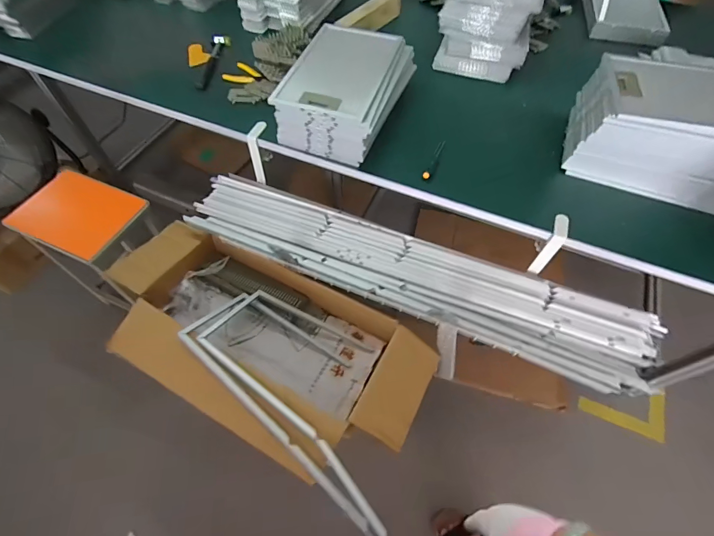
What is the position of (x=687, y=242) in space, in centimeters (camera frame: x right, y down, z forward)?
(67.6, -5.1, 76.9)

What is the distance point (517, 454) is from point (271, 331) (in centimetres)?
83.0

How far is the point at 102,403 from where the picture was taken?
122.3 cm

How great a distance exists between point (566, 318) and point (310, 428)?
1.910 ft

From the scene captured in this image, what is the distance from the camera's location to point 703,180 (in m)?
0.733

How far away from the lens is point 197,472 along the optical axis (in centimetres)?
130.2

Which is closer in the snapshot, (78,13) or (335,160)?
(335,160)

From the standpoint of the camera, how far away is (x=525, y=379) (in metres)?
1.280

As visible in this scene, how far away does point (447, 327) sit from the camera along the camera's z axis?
810 millimetres

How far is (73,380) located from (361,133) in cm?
104.8

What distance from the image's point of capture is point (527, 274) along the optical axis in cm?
85.0

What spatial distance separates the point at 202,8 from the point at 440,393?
1.472 meters

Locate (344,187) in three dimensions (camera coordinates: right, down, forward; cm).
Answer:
(-4.7, -30.2, 139.3)

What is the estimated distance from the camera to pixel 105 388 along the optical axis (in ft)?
4.132

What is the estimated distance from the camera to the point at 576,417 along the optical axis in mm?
1229

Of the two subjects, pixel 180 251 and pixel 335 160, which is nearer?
pixel 335 160

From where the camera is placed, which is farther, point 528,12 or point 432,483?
point 432,483

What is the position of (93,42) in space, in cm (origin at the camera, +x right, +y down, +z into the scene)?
(-90.6, -77.3, 126.9)

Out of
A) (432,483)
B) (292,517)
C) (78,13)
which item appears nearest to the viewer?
(292,517)

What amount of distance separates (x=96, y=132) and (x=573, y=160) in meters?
1.741

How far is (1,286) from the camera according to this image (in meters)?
1.449

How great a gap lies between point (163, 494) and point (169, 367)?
0.568 metres

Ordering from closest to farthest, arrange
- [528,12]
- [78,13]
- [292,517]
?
1. [528,12]
2. [292,517]
3. [78,13]
